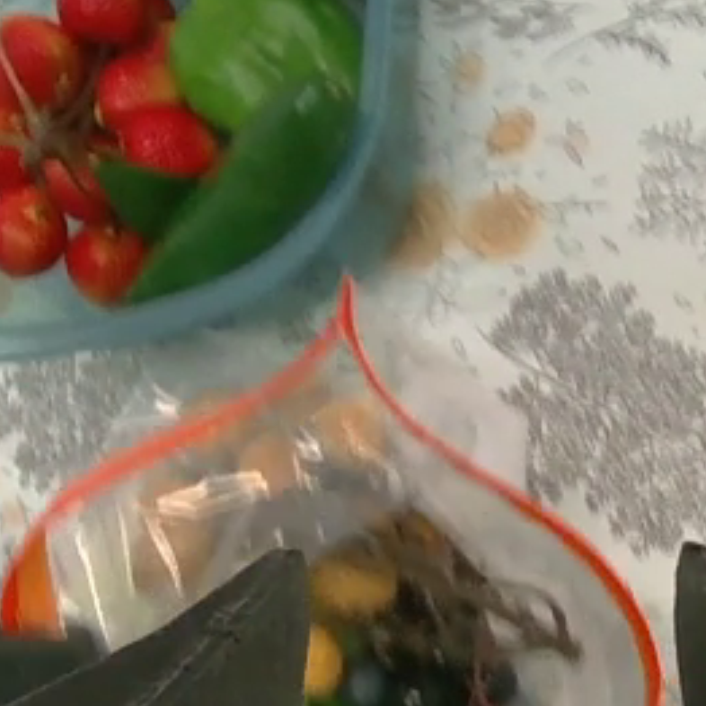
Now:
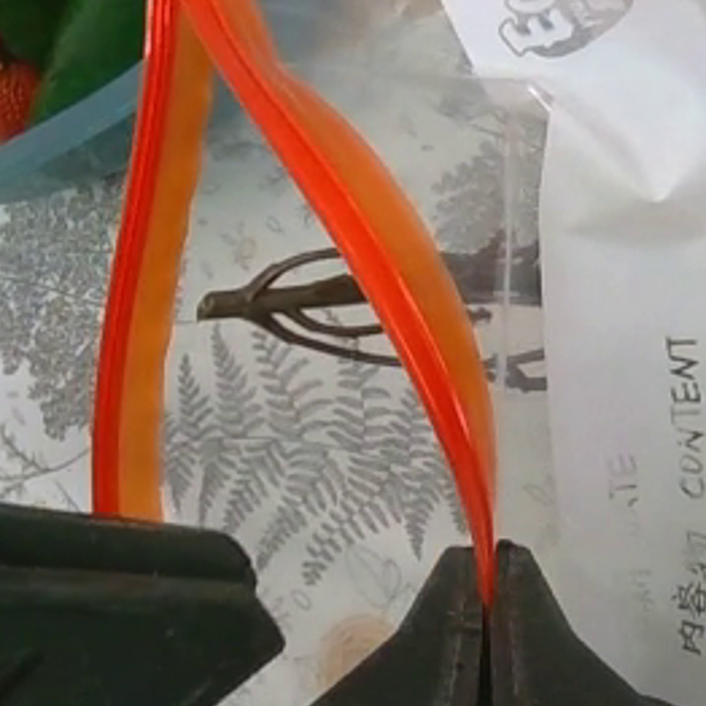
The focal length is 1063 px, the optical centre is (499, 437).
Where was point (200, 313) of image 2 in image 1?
hidden
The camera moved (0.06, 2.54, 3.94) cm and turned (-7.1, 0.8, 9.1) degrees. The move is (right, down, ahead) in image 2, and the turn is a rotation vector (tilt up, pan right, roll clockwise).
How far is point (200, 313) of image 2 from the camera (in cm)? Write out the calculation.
In image 1: hidden, so can't triangulate
Estimated depth ≈ 38.3 cm
